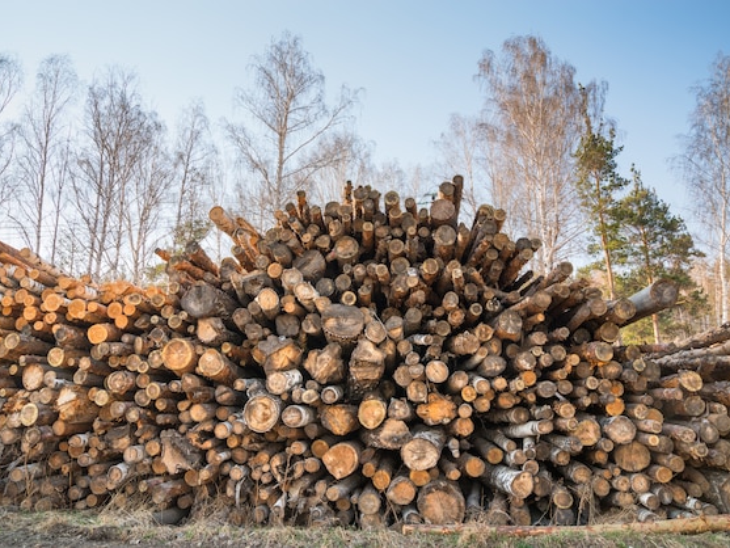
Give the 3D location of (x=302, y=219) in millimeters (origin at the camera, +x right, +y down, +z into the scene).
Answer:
(-619, -534, 4730)

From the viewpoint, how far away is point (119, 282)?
4.88m

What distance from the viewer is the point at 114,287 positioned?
184 inches

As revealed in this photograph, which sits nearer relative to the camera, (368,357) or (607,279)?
(368,357)

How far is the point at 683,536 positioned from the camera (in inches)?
137

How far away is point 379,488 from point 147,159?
17.5 meters

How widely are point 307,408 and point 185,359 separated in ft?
3.56

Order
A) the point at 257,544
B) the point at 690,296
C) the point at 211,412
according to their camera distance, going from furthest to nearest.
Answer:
1. the point at 690,296
2. the point at 211,412
3. the point at 257,544

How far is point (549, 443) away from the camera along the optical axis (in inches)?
155

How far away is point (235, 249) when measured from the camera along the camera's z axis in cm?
475

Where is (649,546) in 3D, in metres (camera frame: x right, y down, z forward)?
(1.97, 1.88, 3.35)

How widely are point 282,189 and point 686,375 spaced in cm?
1325

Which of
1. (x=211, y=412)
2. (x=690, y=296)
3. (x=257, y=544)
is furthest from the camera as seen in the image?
(x=690, y=296)

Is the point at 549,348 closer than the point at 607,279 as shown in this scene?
Yes

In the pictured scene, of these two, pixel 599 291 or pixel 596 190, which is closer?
pixel 599 291

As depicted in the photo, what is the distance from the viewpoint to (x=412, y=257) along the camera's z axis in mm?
4484

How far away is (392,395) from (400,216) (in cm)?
162

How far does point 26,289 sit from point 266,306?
7.66ft

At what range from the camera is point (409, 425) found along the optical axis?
4120 millimetres

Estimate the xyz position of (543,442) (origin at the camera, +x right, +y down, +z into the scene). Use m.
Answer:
(1.45, 1.37, 3.94)

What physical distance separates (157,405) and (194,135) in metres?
17.2

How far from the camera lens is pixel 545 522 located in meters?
3.86

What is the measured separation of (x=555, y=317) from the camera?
4.61 metres
